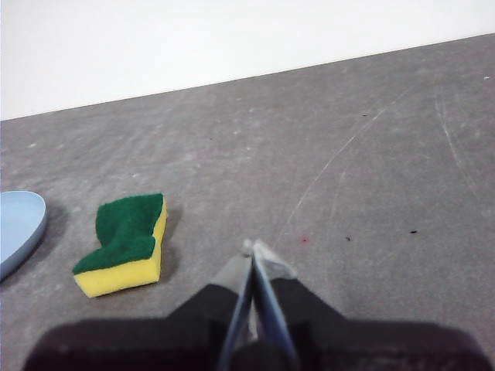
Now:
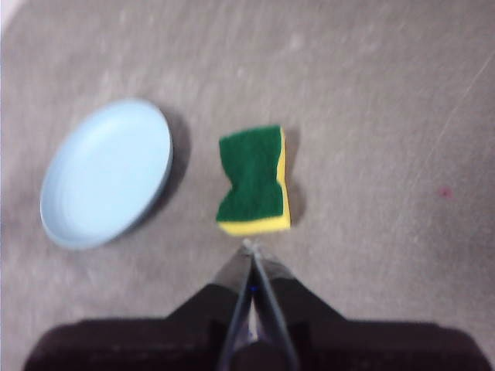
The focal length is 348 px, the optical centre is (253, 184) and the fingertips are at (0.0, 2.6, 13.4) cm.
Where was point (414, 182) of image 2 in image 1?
[279, 235]
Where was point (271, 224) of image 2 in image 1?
[136, 274]
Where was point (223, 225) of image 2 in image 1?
[80, 277]
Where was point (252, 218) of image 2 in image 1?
[116, 261]
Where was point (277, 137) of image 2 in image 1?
[159, 201]
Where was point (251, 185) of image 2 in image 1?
[123, 235]
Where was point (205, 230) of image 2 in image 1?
[54, 303]
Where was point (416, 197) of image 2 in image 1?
[281, 245]
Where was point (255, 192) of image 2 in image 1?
[126, 239]
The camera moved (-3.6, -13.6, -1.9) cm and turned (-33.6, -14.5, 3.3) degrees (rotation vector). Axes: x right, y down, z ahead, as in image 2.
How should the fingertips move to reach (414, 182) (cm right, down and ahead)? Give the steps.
Same point in image 1: (279, 235)
Lens distortion: small
Corrected for the turn = (279, 235) rotated by (33.6, 14.5, -3.3) degrees = (378, 10)
Shift in y = 10 − 182 = -172 px
Pixels from centre = 10 − 184 = -174 px
Depth = (focal length × move down − pixels from centre × move ahead) ÷ shift = (348 × (-13.6) − (-174) × (-1.9)) ÷ (-172) = (-4732.8 − 330.6) ÷ (-172) = -5063.4 ÷ (-172) = 29.4 cm
Right of the camera = (x − centre x) × depth ÷ focal length = (414 − 253) × 29.4 ÷ 348 = 13.6 cm
Down from the camera = (y − centre y) × depth ÷ focal length = (182 − 184) × 29.4 ÷ 348 = -0.2 cm
From the fingertips = (right, down, depth) − fingertips = (13.6, -0.2, 29.4) − (0.0, 2.6, 13.4) = (13.6, -2.8, 16.0) cm
Would the fingertips close on that exact spot? no
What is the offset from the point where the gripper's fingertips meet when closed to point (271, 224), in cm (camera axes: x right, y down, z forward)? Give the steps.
Same point in image 1: (136, 274)
Lens distortion: small
Corrected for the turn = (136, 274) rotated by (33.6, 14.5, -3.3) degrees = (228, 67)
Shift in y = 67 − 224 = -157 px
Pixels from centre = 67 − 184 = -117 px
Depth = (focal length × move down − pixels from centre × move ahead) ÷ shift = (348 × (-13.6) − (-117) × (-1.9)) ÷ (-157) = (-4732.8 − 222.3) ÷ (-157) = -4955.1 ÷ (-157) = 31.6 cm
Right of the camera = (x − centre x) × depth ÷ focal length = (271 − 253) × 31.6 ÷ 348 = 1.6 cm
Down from the camera = (y − centre y) × depth ÷ focal length = (224 − 184) × 31.6 ÷ 348 = 3.6 cm
From the fingertips = (right, down, depth) − fingertips = (1.6, 3.6, 31.6) − (0.0, 2.6, 13.4) = (1.6, 1.0, 18.2) cm
Would the fingertips close on that exact spot? no
